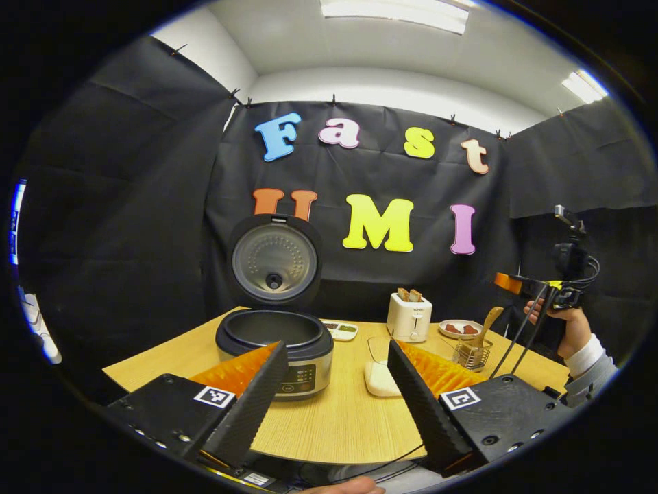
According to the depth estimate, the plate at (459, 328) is 71.0 cm from the camera.
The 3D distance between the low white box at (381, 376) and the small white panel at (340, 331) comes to 33.7 cm.
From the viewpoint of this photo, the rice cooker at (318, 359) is 31.7 cm away.
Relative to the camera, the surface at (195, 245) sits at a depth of 93.5 cm.
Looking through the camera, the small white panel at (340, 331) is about 72.8 cm away.
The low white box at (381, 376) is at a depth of 40.0 cm.
